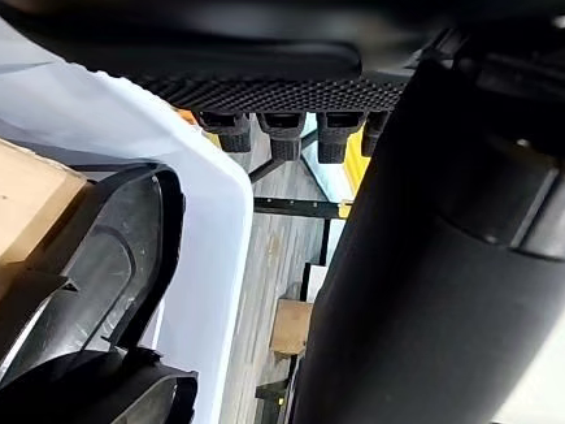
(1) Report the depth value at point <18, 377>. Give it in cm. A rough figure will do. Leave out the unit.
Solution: 29
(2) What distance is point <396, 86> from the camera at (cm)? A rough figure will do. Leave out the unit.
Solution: 8
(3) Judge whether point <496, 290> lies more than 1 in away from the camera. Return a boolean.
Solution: True
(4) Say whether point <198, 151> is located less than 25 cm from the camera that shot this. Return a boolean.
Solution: False
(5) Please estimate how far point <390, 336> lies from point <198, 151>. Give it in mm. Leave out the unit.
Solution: 335
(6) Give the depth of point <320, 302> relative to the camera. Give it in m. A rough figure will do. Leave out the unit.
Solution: 0.08
